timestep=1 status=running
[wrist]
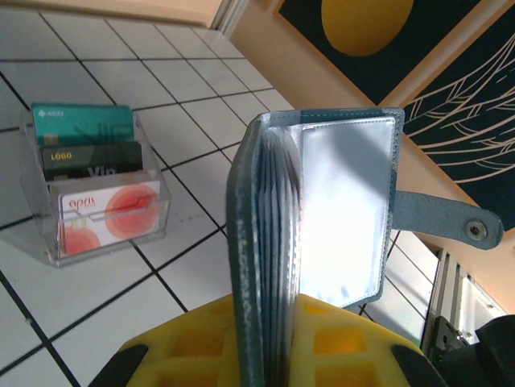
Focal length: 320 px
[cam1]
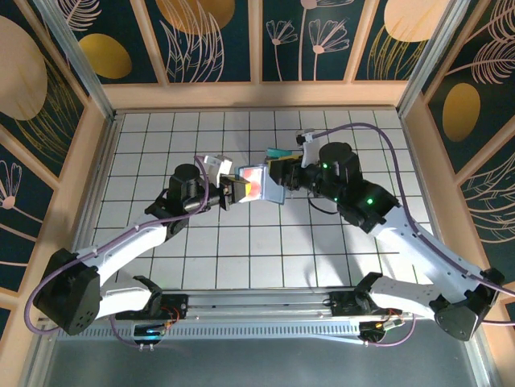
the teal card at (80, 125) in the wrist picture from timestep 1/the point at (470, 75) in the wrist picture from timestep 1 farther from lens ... point at (470, 75) in the wrist picture from timestep 1
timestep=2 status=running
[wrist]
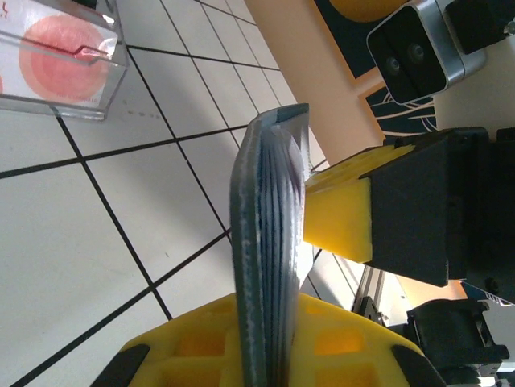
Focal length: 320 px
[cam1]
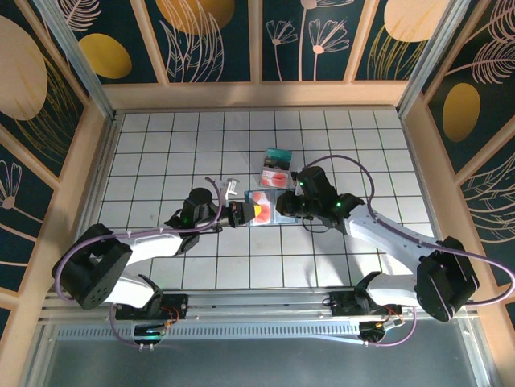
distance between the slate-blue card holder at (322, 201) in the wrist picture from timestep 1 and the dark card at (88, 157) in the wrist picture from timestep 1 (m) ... 0.229
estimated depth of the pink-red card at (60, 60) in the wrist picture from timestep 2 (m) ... 0.192
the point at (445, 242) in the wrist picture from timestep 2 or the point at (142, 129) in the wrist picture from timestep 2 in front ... point at (445, 242) in the wrist picture from timestep 2
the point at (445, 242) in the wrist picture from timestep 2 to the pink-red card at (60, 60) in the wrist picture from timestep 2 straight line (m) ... 0.229
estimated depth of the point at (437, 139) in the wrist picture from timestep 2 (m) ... 0.128
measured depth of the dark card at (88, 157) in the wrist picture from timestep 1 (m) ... 0.278
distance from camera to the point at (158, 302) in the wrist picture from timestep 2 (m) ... 0.219
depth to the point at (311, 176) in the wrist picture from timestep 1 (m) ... 0.128
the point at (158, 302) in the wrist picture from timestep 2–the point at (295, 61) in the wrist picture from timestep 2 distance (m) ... 0.592
